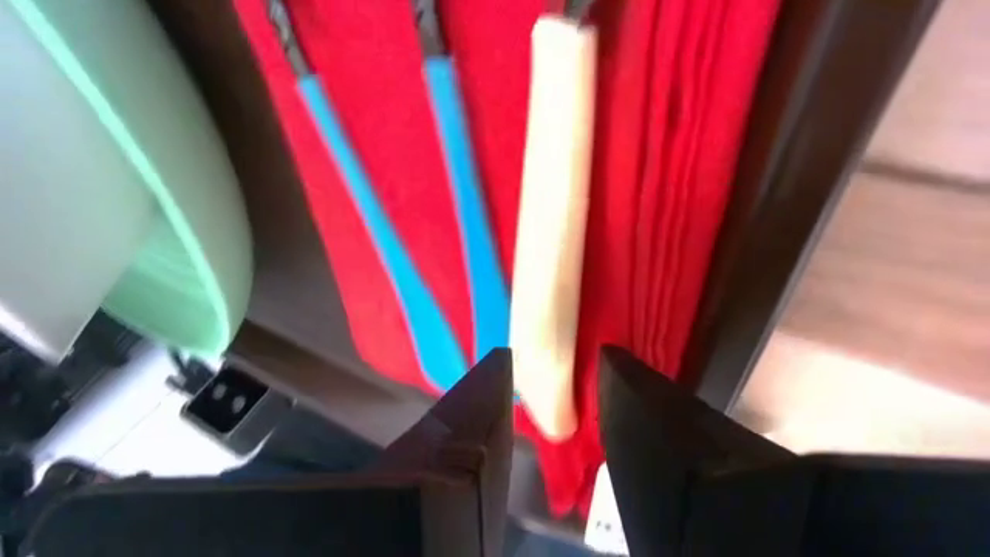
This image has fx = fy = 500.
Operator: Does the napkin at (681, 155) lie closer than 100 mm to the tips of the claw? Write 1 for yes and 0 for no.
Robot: 1
